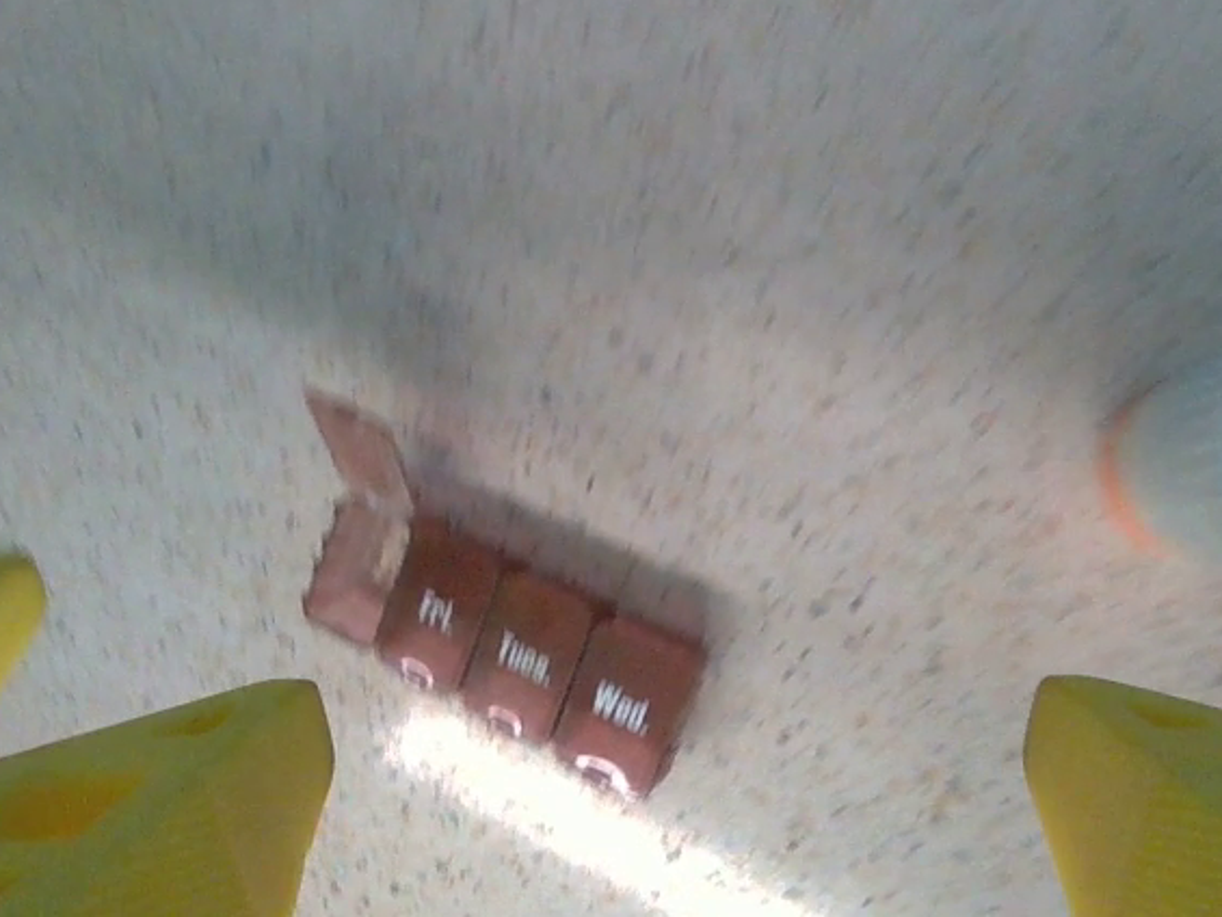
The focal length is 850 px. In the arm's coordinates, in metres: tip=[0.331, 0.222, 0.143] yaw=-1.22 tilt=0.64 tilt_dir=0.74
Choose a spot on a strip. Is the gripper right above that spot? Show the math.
Strip: pixel (505, 626)
Spot straight below the gripper: (814, 599)
Error right in the image ≈ -0.078 m
Error up in the image ≈ -0.006 m
Image right, in the arm's axes = (cos(yaw), sin(yaw)) = (cos(-1.22), sin(-1.22)) = (0.344, -0.939)
Image up, in the arm's axes = (-sin(yaw), cos(yaw)) = (0.939, 0.344)
Move = error right * image right + error up * image up = -0.078 * (0.344, -0.939) + (-0.006) * (0.939, 0.344) = (-0.032, 0.071) m
Target = tip + move = (0.331, 0.222) + (-0.032, 0.071) = (0.299, 0.293) m
Length of the move = sqrt((-0.032)^2 + 0.071^2) = 0.078 m
Lined up (within 0.02 m)? 0.078 >= 0.02, so no
